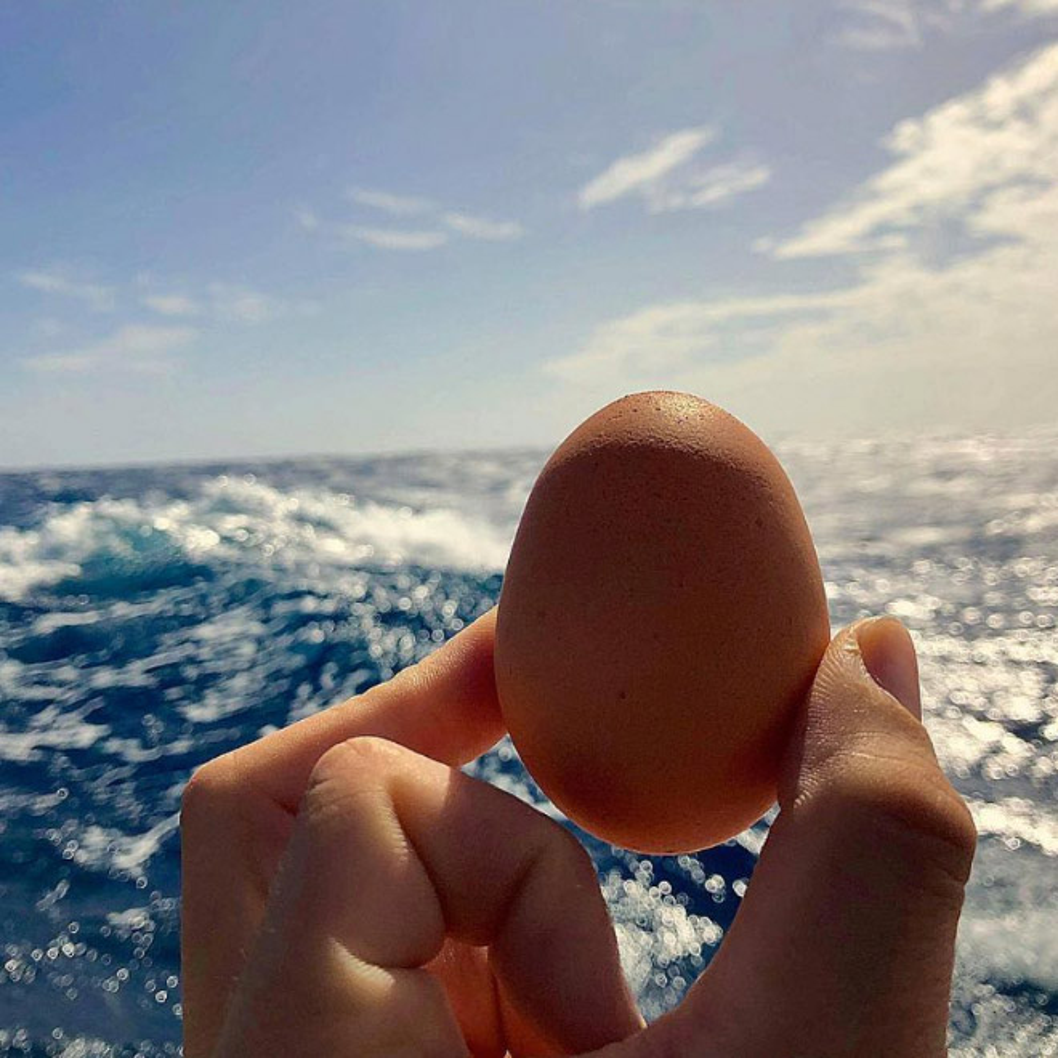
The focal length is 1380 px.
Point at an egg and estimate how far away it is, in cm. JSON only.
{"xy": [659, 624], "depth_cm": 16.7}
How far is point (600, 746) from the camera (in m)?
0.17
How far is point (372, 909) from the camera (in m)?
0.15
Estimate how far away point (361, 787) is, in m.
0.15
